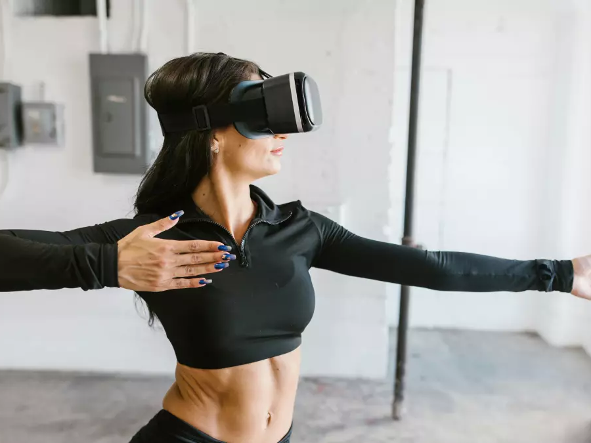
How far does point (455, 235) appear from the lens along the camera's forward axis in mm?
3356

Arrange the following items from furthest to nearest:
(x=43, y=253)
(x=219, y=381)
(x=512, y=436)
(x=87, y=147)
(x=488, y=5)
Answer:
(x=488, y=5) > (x=87, y=147) > (x=512, y=436) > (x=219, y=381) > (x=43, y=253)

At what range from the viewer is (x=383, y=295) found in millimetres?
2555

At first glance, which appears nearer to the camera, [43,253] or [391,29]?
[43,253]

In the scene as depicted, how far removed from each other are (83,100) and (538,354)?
2.98 m

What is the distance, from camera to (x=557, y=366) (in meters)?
2.84

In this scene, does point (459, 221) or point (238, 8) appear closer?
point (238, 8)

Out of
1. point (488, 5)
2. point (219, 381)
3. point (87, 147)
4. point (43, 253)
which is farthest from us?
point (488, 5)

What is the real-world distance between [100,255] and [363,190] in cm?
180

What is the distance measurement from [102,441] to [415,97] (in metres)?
2.02

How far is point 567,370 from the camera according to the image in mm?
2789

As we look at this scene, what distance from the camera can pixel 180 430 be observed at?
1.15 meters

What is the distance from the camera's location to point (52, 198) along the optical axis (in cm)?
263

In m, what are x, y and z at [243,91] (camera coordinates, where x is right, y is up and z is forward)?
(-0.11, 0.29, 1.10)

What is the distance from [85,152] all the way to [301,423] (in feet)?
5.63

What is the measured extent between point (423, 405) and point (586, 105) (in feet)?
6.83

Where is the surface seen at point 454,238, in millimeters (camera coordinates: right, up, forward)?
(1084, -117, 3360)

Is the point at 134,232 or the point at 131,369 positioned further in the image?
the point at 131,369

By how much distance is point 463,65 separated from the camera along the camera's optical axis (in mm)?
3169

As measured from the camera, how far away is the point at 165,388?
8.52ft

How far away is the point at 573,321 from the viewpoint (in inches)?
124

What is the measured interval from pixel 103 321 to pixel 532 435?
2.17m

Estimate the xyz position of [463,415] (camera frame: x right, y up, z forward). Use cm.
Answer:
(79, -92, 232)
